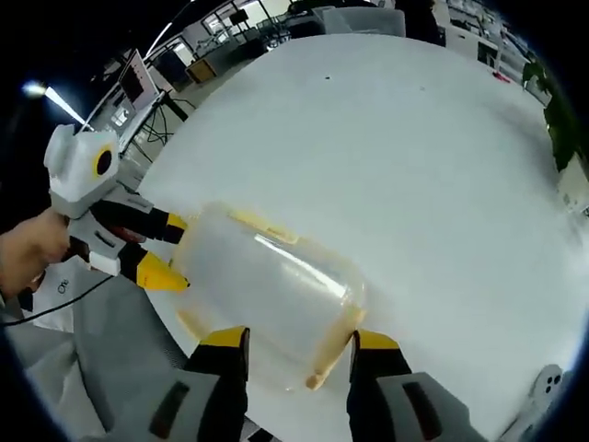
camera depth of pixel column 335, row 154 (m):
0.238
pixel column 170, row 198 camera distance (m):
0.347
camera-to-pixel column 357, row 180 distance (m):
0.214
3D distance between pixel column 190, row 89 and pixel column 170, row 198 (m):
4.975
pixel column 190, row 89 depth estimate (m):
3.162
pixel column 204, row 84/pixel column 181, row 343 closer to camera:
pixel column 181, row 343
